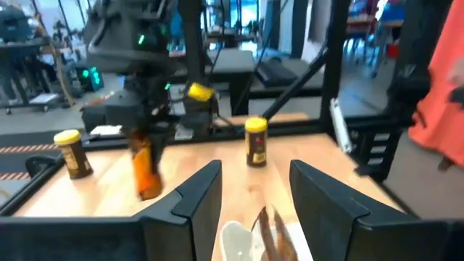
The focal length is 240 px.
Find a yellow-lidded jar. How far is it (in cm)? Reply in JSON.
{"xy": [67, 140], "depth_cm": 50.3}
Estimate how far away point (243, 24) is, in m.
4.202
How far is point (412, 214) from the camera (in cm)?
40.2
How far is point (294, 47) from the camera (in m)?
4.942
